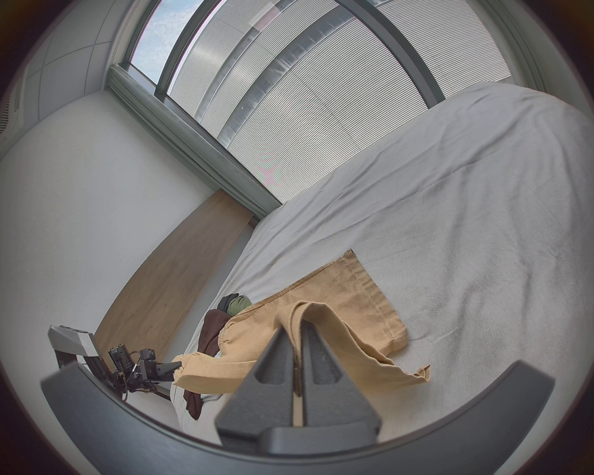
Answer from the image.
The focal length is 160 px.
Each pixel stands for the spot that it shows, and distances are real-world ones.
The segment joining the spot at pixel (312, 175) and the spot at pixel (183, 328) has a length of 132.3 cm.
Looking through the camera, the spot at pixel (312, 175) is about 114.4 cm away.
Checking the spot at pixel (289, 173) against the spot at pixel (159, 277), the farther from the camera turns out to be the spot at pixel (289, 173).
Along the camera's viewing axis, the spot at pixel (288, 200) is 132.4 cm out.
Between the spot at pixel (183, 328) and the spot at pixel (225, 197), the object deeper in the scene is the spot at pixel (225, 197).
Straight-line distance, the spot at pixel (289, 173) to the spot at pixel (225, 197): 60.5 cm.
